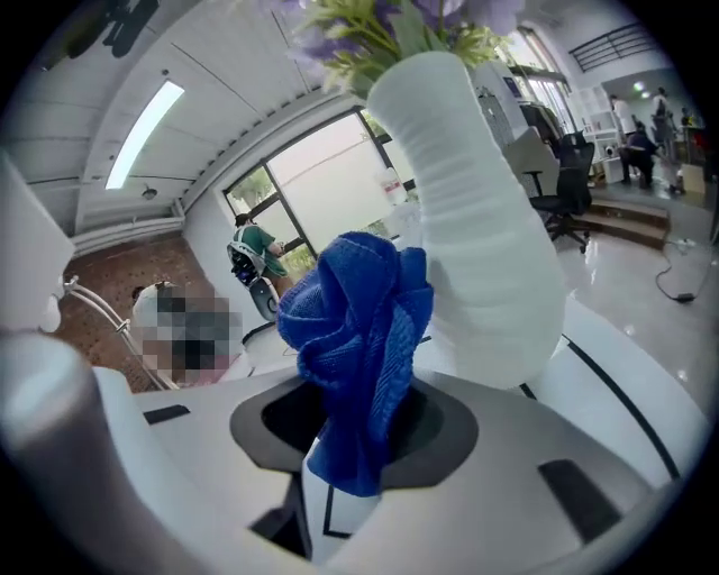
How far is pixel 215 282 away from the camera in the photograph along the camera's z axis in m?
2.69

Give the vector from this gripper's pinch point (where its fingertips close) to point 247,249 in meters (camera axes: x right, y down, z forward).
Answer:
(-1.066, -0.375, 1.356)

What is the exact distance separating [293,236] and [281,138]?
62.40 inches

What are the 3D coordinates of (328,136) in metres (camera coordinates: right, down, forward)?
(-0.469, -2.316, 2.165)

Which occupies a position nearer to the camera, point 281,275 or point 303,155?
point 281,275

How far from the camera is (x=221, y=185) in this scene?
7.122 ft

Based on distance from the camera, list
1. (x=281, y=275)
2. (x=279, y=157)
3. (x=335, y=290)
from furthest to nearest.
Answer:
(x=279, y=157)
(x=281, y=275)
(x=335, y=290)

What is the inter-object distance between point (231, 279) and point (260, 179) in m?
1.82

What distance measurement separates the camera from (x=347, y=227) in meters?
2.74

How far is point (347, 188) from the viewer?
2495 millimetres

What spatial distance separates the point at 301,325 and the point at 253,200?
10.806ft

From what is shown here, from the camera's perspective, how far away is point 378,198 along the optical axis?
256.0 cm

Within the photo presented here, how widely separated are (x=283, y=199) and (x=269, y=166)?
630 mm

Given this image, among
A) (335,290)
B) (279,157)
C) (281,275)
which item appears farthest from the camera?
(279,157)

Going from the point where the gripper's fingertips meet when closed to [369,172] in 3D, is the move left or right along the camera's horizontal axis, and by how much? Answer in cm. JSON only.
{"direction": "right", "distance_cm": 17.5}

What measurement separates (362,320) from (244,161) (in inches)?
126.52

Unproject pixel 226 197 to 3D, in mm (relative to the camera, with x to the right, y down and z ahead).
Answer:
(-2324, -1516, 2352)

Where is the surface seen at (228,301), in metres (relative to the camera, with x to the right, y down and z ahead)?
(-2.538, 0.364, 2.840)

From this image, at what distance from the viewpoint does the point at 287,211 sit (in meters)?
2.55

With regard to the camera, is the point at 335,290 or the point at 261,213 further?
the point at 261,213

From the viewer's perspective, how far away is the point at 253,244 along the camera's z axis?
1.50 metres

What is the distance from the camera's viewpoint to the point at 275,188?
2.40 meters

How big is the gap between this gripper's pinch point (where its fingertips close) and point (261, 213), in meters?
3.21

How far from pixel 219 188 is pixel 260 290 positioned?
2.27 meters

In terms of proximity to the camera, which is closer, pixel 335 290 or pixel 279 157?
pixel 335 290

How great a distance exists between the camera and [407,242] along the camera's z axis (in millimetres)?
2087

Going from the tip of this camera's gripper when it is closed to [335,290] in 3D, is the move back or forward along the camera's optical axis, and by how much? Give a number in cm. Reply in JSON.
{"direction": "back", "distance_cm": 2.8}
